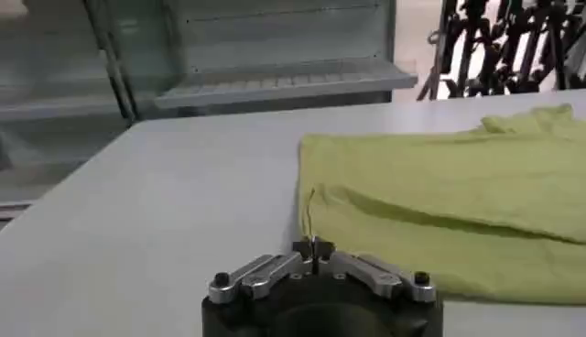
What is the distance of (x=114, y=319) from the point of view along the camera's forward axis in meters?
0.221

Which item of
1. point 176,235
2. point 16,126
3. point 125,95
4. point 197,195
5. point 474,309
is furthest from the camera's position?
point 16,126

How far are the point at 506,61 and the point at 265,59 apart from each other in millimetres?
952

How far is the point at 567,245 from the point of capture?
9.63 inches

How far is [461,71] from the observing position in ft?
3.663

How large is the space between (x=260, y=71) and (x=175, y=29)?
0.396m

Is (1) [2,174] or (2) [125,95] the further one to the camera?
(1) [2,174]

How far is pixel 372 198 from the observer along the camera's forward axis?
312 mm

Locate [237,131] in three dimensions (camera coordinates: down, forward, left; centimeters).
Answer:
(-7.2, 53.5, 10.0)

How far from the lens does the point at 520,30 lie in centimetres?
105.5

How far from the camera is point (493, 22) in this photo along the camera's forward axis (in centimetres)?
105.1

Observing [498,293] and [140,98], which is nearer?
[498,293]

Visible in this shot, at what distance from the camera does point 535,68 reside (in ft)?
4.208

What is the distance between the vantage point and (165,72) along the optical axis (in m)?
1.175

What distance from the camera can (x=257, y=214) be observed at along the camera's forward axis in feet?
1.047

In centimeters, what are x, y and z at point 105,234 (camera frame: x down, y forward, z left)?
(6.4, 30.9, 19.4)

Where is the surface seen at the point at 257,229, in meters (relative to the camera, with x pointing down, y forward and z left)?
(0.056, 0.300, 0.036)

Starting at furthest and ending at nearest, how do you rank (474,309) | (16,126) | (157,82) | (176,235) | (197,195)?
1. (16,126)
2. (157,82)
3. (197,195)
4. (176,235)
5. (474,309)

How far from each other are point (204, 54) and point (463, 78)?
1.042m

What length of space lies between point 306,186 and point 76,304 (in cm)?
23.3

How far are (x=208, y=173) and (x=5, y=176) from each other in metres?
1.582

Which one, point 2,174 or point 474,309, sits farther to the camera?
point 2,174

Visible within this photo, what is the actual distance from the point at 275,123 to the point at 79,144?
1358mm
